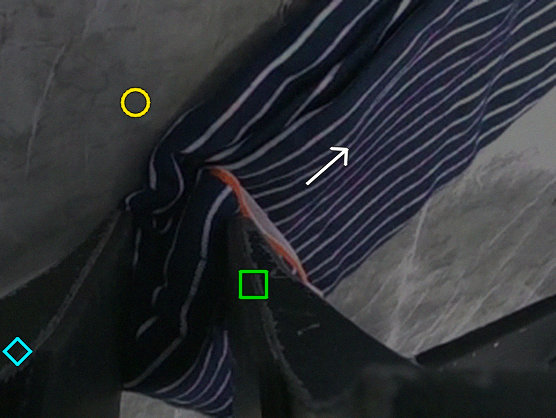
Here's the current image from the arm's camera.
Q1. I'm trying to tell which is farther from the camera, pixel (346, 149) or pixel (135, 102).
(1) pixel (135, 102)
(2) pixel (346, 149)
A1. 2

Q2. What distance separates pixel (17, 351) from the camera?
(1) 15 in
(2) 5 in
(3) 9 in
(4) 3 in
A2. 4

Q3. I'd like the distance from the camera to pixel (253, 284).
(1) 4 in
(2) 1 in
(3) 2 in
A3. 1

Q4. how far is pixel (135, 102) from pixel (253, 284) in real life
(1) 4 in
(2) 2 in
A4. 2

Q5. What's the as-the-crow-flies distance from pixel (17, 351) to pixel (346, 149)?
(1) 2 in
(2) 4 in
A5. 2

